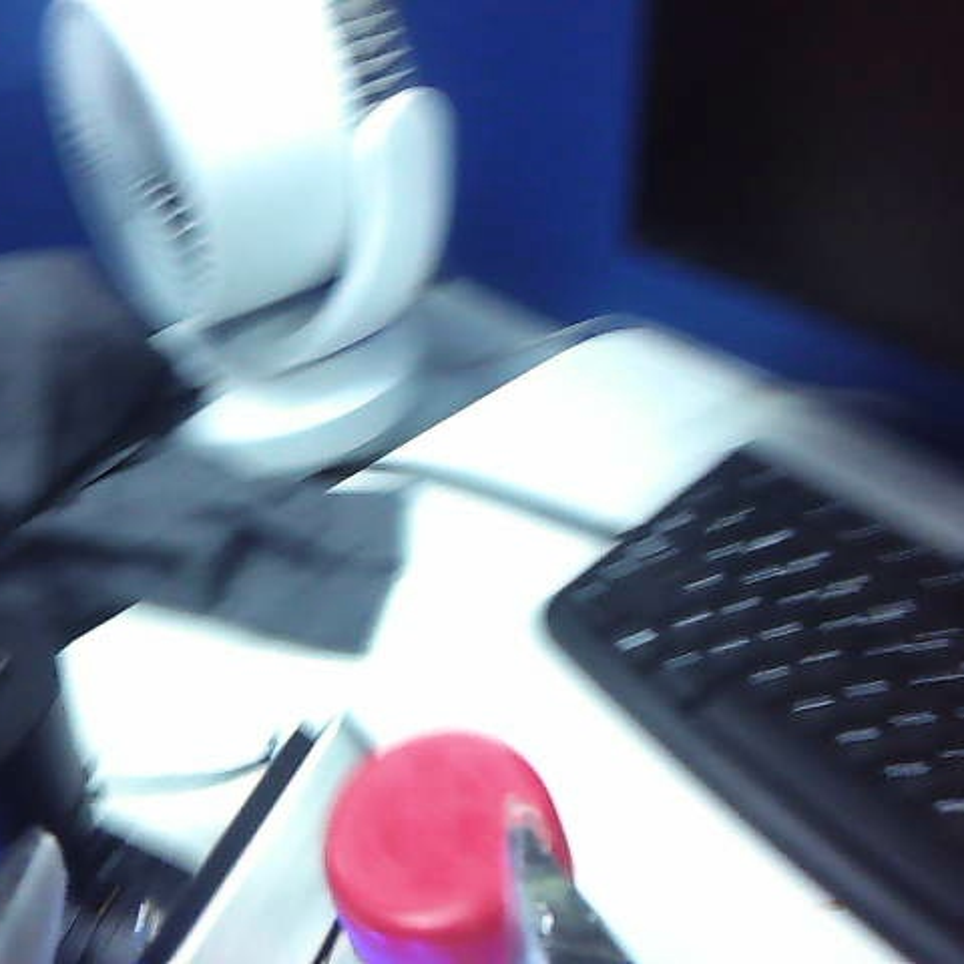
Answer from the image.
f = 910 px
[INFO] sensor-to-white desk fan near (244, 201) distance: 477 mm
[INFO] sensor-to-keyboard near (816, 685) distance: 364 mm
[INFO] the keyboard near (816, 685) left/right from fingers: 184 mm to the right
[INFO] required lateral move for the white desk fan near (244, 201): left
